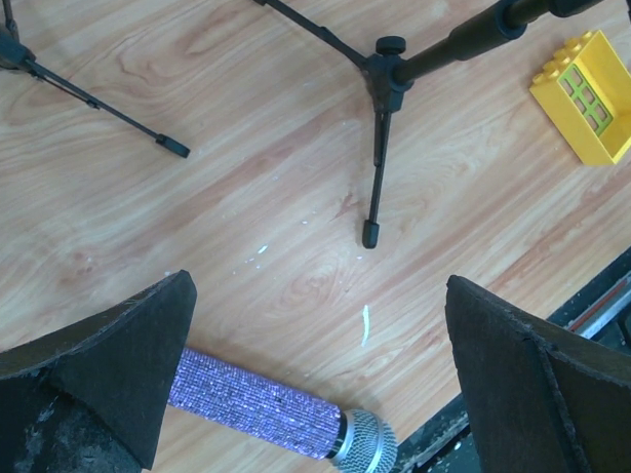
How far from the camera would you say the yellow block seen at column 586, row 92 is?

0.409 m

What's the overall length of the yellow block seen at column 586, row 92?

0.107 m

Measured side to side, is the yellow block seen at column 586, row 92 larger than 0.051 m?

Yep

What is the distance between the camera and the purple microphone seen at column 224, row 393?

0.298 m

